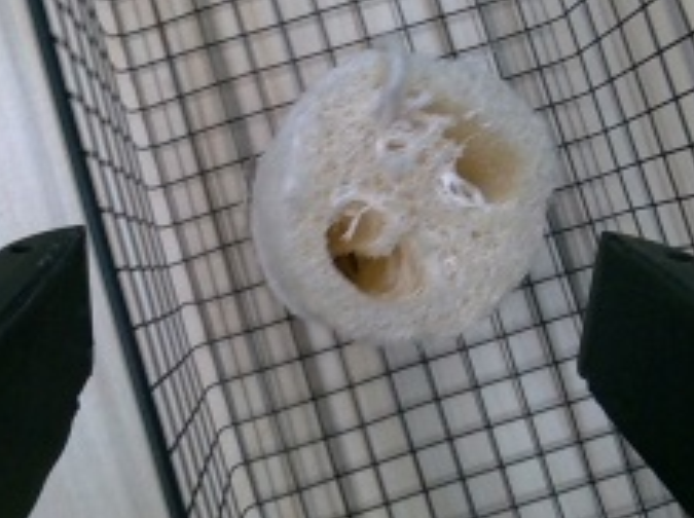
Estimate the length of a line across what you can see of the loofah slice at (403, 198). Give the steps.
Actual size ≈ 5.9 cm
Edge pixels: (397, 344), (409, 55)
Size in the image = √((409 − 397)² + (344 − 55)²) = 289 px
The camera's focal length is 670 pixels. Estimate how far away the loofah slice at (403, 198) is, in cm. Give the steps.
Depth = focal length × actual size / size in the image = 670 × 5.9 / 289 = 13.7 cm
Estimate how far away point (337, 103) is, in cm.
13.1
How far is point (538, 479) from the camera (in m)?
0.212
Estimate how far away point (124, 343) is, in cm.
13.6
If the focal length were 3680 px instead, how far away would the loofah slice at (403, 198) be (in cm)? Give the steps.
Depth = focal length × actual size / size in the image = 3680 × 5.9 / 289 = 75.1 cm
